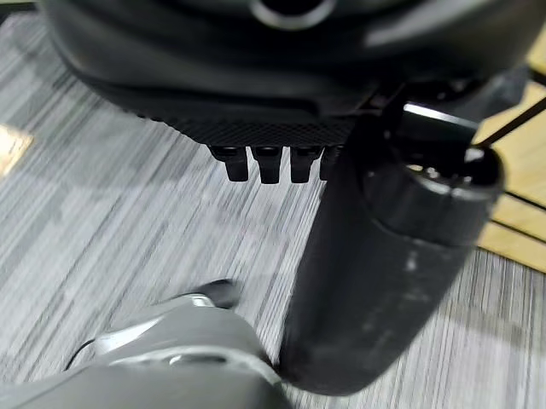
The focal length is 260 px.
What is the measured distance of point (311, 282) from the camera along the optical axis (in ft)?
0.223

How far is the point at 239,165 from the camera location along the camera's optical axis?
146mm

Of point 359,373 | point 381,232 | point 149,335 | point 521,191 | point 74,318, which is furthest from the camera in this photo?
point 74,318

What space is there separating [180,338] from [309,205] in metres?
0.568

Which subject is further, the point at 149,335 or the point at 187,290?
the point at 187,290

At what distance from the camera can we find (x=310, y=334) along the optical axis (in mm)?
72

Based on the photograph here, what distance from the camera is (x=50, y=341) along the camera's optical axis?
519 millimetres

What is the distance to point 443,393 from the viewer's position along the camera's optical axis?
58.0 cm

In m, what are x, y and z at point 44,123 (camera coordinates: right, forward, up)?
(-0.624, 0.659, 0.235)

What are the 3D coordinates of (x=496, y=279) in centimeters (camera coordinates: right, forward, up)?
(55.9, 69.0, -17.2)

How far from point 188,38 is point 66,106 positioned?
35.19 inches

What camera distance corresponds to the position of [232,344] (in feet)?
0.450

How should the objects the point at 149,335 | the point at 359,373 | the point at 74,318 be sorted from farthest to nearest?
the point at 74,318, the point at 149,335, the point at 359,373

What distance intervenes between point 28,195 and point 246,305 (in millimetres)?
573

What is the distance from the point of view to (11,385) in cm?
48.7

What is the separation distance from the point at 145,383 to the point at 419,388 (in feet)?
2.219

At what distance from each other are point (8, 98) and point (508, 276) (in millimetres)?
1420

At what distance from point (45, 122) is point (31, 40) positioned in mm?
317

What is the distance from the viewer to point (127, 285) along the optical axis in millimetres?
569

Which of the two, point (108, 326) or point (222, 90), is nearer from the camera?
point (222, 90)

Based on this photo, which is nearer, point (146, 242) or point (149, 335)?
point (149, 335)

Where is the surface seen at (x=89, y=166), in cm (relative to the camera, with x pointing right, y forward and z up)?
(-49.0, 63.9, 12.1)

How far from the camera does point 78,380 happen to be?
8.9cm
